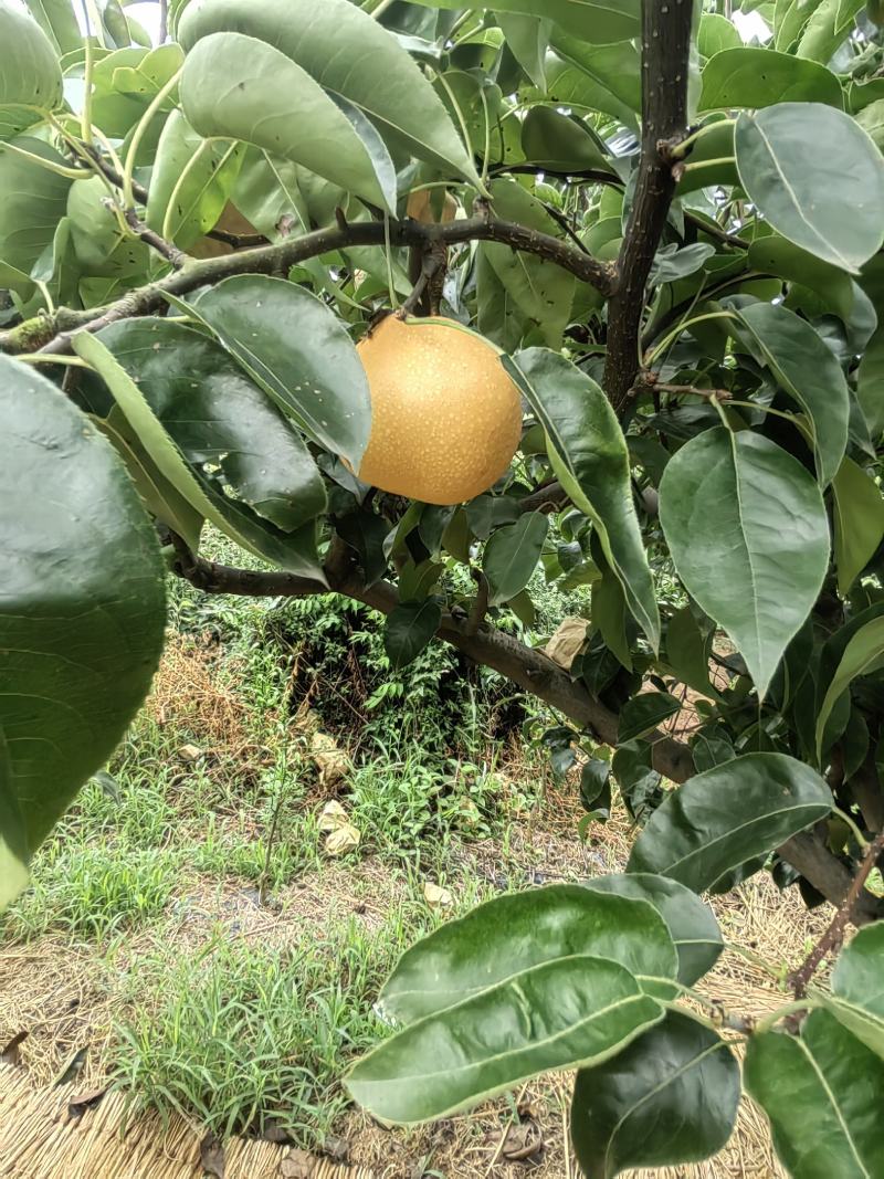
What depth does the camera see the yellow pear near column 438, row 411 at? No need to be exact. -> 18 inches
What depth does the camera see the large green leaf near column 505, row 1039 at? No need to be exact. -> 12 inches
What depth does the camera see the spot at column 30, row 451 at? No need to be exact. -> 10 inches
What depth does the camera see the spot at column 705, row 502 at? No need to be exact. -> 17 inches
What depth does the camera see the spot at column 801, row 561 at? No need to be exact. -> 15 inches
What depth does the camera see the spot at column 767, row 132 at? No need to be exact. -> 15 inches
